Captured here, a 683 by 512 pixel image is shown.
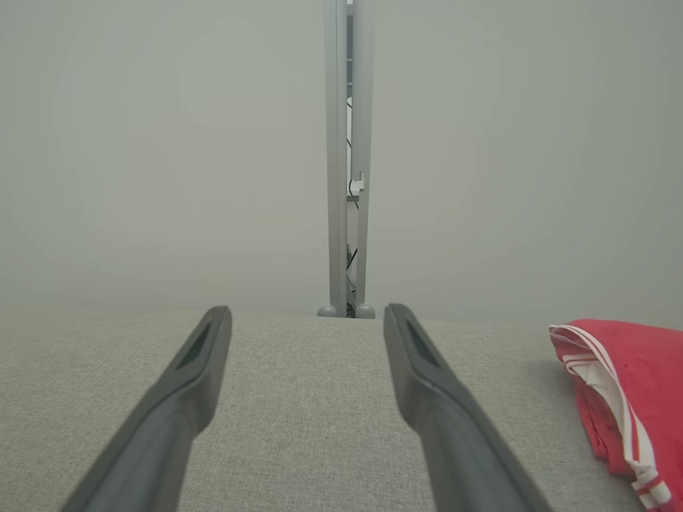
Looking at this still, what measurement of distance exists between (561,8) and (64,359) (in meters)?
0.798

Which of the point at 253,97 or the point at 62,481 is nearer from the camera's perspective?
the point at 62,481

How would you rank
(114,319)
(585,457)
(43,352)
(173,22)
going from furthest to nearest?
(173,22) → (114,319) → (43,352) → (585,457)

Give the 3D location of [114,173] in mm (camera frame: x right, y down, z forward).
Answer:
(-421, -155, 672)

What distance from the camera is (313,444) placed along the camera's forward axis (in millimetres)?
256

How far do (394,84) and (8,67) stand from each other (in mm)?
669

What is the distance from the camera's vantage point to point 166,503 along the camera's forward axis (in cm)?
6.1

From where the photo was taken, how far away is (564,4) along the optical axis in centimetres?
59.3

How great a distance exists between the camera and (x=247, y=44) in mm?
618

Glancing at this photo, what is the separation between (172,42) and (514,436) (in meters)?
0.712

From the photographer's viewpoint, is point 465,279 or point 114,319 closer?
point 114,319

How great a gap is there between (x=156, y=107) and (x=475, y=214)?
0.586m

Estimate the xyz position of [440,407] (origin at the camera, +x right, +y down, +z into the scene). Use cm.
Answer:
(2.0, 3.1, 7.7)

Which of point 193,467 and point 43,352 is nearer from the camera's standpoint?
point 193,467

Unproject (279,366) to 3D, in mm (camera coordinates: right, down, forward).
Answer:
(-59, 104, 344)

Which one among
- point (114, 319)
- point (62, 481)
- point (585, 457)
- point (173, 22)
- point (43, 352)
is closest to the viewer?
point (62, 481)

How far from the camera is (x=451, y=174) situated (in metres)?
0.675

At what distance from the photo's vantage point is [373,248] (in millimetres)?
720

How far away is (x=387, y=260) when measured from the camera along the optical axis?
28.57 inches

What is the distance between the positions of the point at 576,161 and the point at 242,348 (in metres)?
0.607

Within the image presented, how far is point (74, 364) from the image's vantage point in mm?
344

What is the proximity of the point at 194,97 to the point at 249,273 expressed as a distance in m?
0.324

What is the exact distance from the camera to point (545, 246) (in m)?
0.700
